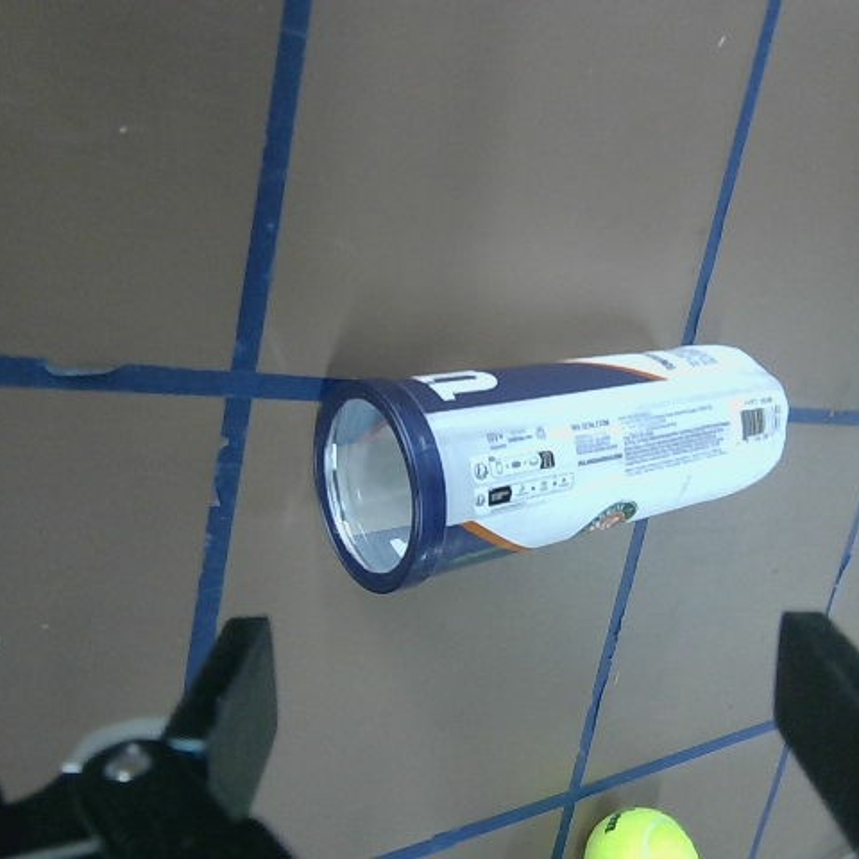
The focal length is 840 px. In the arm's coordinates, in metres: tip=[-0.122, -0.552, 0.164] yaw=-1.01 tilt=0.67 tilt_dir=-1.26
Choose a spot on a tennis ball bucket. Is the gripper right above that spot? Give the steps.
Tennis ball bucket: pixel (442, 469)
Where the gripper would land: (200, 398)
Offset right in the picture ≈ 0.053 m
Offset up in the picture ≈ -0.018 m
Picture right, in the arm's axes = (cos(yaw), sin(yaw)) = (cos(-1.01), sin(-1.01)) = (0.532, -0.847)
Picture up, in the arm's axes = (-sin(yaw), cos(yaw)) = (0.847, 0.532)
Move = offset right × picture right + offset up × picture up = 0.053 × (0.532, -0.847) + (-0.018) × (0.847, 0.532) = (0.013, -0.054) m
New position = tip + move = (-0.122, -0.552) + (0.013, -0.054) = (-0.109, -0.606) m
Distance to move = √(0.013² + (-0.054)²) = 0.056 m
Lined up (within 0.02 m)? 0.056 ≥ 0.02, so no
